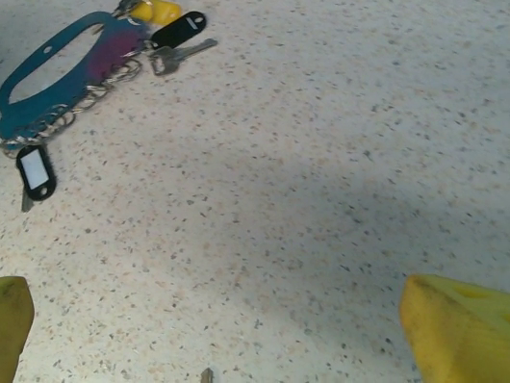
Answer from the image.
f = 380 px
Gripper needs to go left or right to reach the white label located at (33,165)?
left
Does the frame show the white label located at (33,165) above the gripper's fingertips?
yes
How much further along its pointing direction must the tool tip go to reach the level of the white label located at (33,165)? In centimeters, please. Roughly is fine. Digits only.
18
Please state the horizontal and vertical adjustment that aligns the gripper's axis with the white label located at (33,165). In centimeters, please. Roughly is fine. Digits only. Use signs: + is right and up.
(-13, -6)
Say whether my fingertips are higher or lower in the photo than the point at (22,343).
higher
